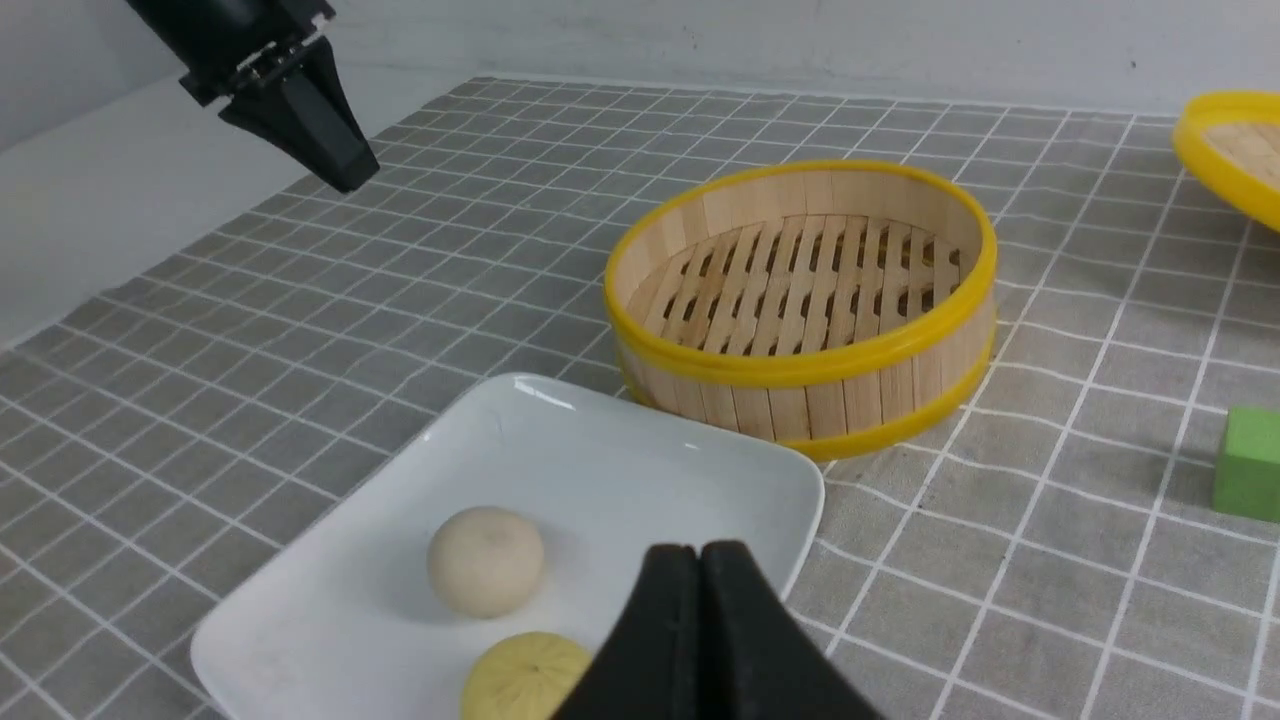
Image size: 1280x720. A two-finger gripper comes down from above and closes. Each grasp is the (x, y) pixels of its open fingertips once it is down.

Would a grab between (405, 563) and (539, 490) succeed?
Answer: No

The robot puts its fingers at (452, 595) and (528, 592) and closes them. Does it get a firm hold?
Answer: No

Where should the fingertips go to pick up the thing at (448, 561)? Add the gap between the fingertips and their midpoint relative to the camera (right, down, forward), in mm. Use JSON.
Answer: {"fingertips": [[420, 617], [565, 537]], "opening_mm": 75, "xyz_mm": [-78, 94, 429]}

